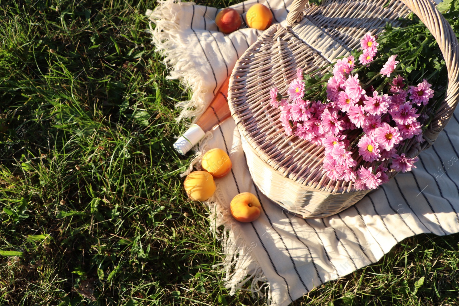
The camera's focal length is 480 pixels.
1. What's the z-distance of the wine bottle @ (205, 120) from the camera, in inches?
37.1 in
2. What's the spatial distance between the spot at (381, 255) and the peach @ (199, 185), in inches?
13.5 in
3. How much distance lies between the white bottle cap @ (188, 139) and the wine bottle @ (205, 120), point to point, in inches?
2.2 in
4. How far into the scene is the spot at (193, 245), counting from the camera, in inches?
34.6 in
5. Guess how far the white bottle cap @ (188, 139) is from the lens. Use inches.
36.0 in
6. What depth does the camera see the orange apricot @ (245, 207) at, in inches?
33.3 in
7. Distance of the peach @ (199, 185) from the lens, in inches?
33.6 in
